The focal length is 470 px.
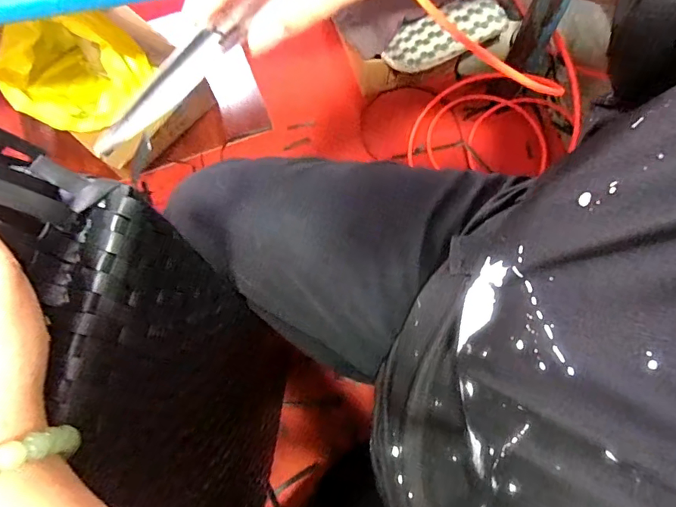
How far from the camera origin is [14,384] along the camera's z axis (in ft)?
0.48

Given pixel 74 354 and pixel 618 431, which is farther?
pixel 74 354

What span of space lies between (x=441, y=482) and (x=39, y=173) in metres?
0.28

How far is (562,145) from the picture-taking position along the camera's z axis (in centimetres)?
99.1

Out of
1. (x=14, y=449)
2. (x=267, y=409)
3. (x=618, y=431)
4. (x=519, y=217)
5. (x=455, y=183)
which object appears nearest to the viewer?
(x=14, y=449)

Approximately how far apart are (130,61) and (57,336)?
0.75m

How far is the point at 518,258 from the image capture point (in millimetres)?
229

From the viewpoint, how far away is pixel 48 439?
0.15 meters

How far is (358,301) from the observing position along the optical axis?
15.58 inches

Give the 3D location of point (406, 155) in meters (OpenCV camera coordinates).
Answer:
(0.147, -0.210, 0.997)

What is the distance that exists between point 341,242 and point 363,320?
72 mm

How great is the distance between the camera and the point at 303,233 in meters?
0.39

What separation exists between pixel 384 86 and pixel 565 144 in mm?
414

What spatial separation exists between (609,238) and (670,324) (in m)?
0.04

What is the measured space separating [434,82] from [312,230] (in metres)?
0.79

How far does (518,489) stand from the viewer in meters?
0.20

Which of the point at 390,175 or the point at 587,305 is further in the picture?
the point at 390,175

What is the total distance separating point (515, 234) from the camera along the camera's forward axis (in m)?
0.24

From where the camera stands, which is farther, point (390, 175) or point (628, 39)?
point (390, 175)

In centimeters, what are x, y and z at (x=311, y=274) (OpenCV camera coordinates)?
(-2.2, 1.8, 39.5)

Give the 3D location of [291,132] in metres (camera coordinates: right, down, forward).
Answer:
(-0.101, -0.268, 1.038)

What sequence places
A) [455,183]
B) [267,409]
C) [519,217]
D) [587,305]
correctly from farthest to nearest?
[267,409], [455,183], [519,217], [587,305]

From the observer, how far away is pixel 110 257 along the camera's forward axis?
0.21 metres
